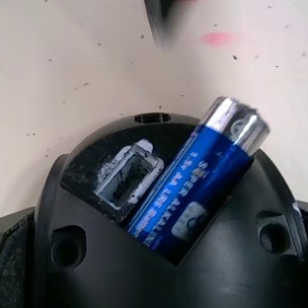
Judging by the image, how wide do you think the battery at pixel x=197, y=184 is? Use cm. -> approx. 1.2 centimeters
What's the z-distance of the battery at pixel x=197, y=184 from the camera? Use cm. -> approx. 7.9 centimeters
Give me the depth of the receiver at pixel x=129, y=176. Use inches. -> approx. 3.3 inches
